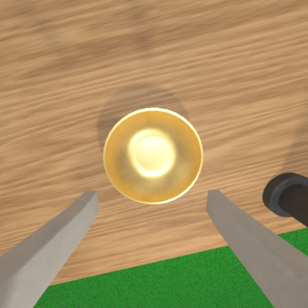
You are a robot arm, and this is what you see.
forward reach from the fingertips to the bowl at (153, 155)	143 mm.
